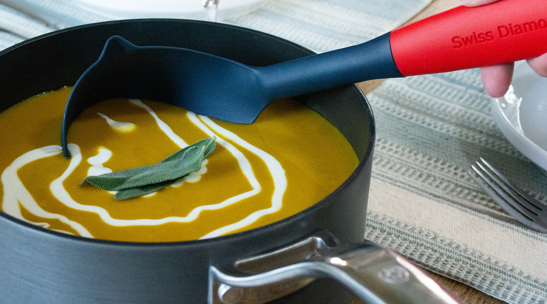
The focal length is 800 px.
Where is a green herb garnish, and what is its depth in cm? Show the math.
Pixel: (154, 172)
Edges: (80, 185), (215, 145)
Span in pixels = sqrt((215 - 80)^2 + (185 - 145)^2) = 141 px
True span ≈ 6.6 cm
Depth = focal length * true span / span in pixels = 800 * 6.6 / 141 = 37.4 cm
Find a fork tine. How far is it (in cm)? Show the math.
Pixel: (500, 195)
Edges: (471, 167), (529, 223)
Span in pixels = sqrt((529 - 471)^2 + (223 - 167)^2) = 81 px
True span ≈ 4.2 cm
Depth = focal length * true span / span in pixels = 800 * 4.2 / 81 = 41.5 cm
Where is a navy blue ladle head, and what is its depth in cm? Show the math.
Pixel: (212, 78)
Edges: (72, 89), (398, 72)
Span in pixels = sqrt((398 - 72)^2 + (89 - 72)^2) = 326 px
True span ≈ 17.0 cm
Depth = focal length * true span / span in pixels = 800 * 17.0 / 326 = 41.7 cm
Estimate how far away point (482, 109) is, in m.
0.503
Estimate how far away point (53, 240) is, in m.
0.290
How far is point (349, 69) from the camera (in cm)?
37.7
